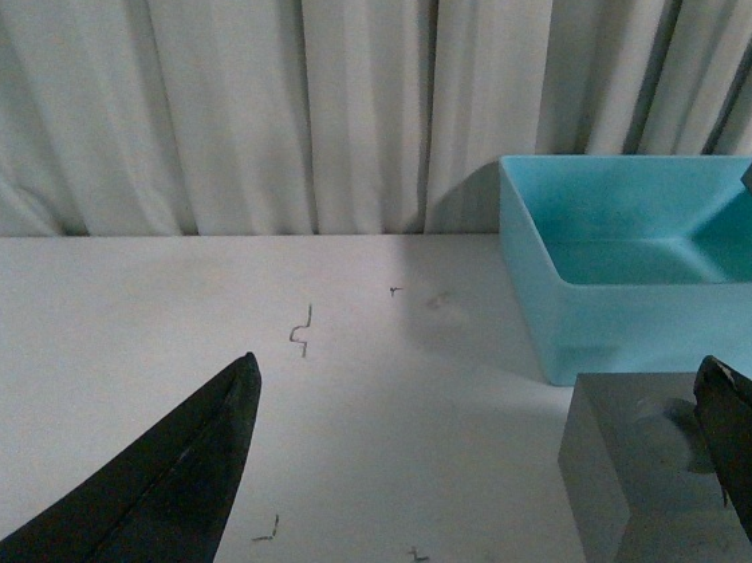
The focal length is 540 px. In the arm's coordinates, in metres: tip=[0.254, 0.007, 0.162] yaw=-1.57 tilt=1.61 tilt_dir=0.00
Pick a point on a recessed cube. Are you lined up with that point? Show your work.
Recessed cube: at (648, 468)
Spot straight below the gripper: below the image
Gap right in the image ~ 0.110 m
Gap up in the image ~ 0.100 m
Image right, in the arm's axes = (cos(yaw), sin(yaw)) = (cos(-1.57), sin(-1.57)) = (0.001, -1.000)
Image up, in the arm's axes = (-sin(yaw), cos(yaw)) = (1.000, 0.001)
Move = gap right * image right + gap up * image up = 0.110 * (0.001, -1.000) + 0.100 * (1.000, 0.001) = (0.100, -0.110) m
Target = tip + move = (0.254, 0.007) + (0.100, -0.110) = (0.354, -0.103) m
Length of the move = sqrt(0.100**2 + (-0.110)**2) = 0.149 m
Lined up (within 0.02 m)? 0.149 >= 0.02, so no
